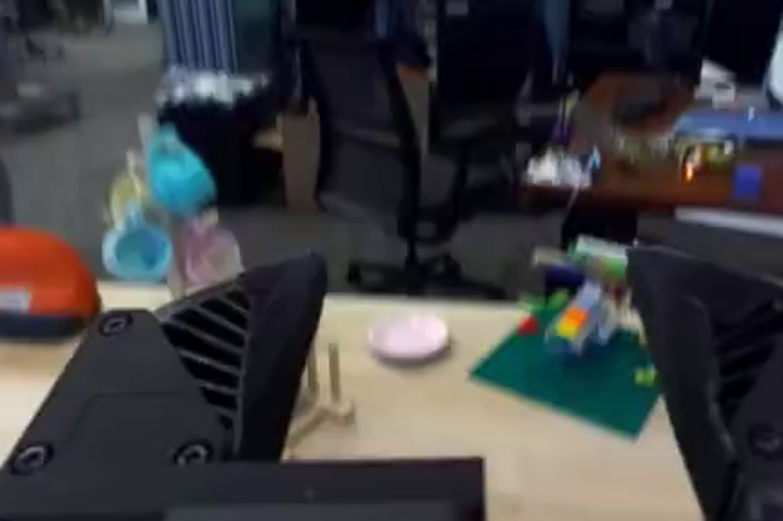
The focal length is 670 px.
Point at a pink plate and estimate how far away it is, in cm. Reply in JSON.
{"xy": [411, 338], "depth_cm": 65.7}
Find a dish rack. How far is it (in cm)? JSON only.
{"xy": [329, 391], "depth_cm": 58.6}
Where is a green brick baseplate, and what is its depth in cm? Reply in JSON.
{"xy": [584, 369], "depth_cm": 62.1}
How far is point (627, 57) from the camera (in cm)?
358.7
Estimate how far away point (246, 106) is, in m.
3.354
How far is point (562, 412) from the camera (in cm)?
56.5
